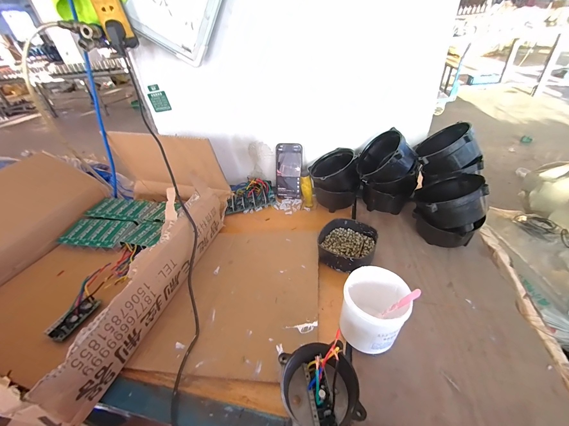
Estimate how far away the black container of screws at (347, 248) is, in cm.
57.2
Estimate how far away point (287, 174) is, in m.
0.76
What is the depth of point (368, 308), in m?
0.36
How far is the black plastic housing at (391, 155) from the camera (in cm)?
62.7
